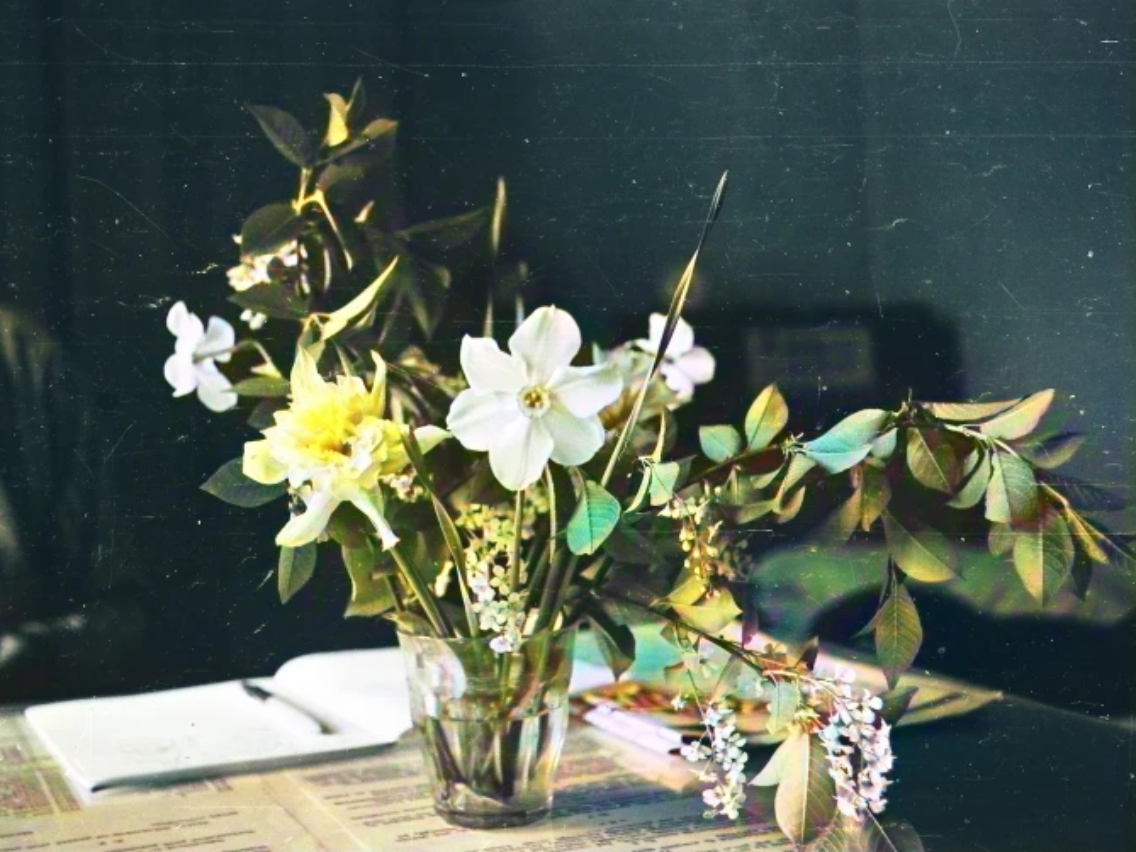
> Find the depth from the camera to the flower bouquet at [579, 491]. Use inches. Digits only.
36.9
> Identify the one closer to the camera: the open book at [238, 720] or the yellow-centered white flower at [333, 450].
yellow-centered white flower
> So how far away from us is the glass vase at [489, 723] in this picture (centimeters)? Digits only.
97.2
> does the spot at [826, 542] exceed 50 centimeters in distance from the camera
yes
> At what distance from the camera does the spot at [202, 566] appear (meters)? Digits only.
1.061
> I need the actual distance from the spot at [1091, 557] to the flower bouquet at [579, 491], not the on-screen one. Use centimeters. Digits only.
32.6
